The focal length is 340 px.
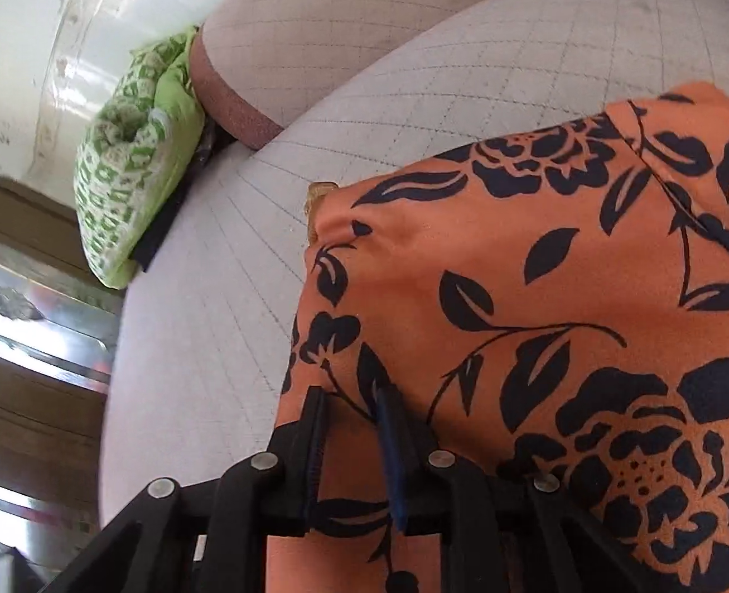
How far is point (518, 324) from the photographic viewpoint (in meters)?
0.101

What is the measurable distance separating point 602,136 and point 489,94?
0.126 metres

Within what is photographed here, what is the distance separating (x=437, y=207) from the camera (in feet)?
0.440

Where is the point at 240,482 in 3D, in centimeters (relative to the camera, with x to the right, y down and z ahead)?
(-2.8, 4.2, 6.6)

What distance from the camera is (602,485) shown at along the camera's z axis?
0.224ft

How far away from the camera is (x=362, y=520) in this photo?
0.331 ft

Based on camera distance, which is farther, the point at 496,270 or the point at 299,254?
the point at 299,254

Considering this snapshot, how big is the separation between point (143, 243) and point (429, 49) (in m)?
0.633

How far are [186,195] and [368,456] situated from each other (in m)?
0.644

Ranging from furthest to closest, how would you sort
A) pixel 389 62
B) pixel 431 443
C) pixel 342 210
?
pixel 389 62 > pixel 342 210 > pixel 431 443

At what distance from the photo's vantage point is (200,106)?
446 mm

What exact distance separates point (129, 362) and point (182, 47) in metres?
0.643

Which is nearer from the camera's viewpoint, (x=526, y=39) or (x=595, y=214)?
(x=595, y=214)

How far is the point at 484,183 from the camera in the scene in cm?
12.8

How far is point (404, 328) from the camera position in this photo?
12.2 centimetres

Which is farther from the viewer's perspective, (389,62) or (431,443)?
(389,62)

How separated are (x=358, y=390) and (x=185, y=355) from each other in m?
0.323

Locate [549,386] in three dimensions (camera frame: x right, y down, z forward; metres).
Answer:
(0.054, 0.026, 0.087)

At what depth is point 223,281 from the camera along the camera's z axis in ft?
1.184

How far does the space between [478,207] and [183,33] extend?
766mm

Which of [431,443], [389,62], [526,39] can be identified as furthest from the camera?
[389,62]

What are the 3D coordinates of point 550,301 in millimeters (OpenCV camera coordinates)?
(59, 2, 98)

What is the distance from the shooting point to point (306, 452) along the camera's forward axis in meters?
0.082
